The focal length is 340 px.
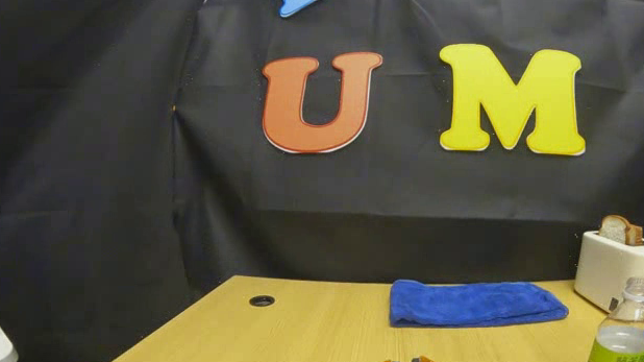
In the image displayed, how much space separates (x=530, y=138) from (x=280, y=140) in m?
0.578

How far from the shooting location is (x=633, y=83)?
0.506 meters

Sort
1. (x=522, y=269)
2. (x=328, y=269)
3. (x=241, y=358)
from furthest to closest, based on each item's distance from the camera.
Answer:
(x=328, y=269), (x=522, y=269), (x=241, y=358)

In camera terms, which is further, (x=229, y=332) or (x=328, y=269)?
(x=328, y=269)

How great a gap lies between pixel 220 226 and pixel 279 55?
541 millimetres

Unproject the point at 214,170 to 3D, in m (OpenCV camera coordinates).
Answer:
(-0.288, -0.038, 0.856)

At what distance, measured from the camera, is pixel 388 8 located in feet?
2.547

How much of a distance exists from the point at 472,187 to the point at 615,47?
58.5 cm

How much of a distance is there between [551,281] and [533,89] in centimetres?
50.5

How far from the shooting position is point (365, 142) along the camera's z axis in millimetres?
742

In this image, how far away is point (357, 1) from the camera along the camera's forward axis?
0.813 meters

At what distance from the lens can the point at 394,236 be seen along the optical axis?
69.5 cm

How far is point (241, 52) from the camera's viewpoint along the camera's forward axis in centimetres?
89.0

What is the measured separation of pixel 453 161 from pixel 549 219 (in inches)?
10.06

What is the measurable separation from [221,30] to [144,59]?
25.6cm

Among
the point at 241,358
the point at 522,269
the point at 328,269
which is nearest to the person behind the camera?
the point at 241,358

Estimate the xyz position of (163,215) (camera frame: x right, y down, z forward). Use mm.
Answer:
(-437, 87, 832)

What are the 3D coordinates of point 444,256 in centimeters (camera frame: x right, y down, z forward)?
(25.9, 18.0, 65.7)

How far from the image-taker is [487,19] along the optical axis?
2.176 feet

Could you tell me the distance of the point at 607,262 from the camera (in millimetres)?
422

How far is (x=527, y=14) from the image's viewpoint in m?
0.626

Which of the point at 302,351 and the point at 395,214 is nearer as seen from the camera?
the point at 302,351

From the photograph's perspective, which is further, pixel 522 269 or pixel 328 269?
pixel 328 269
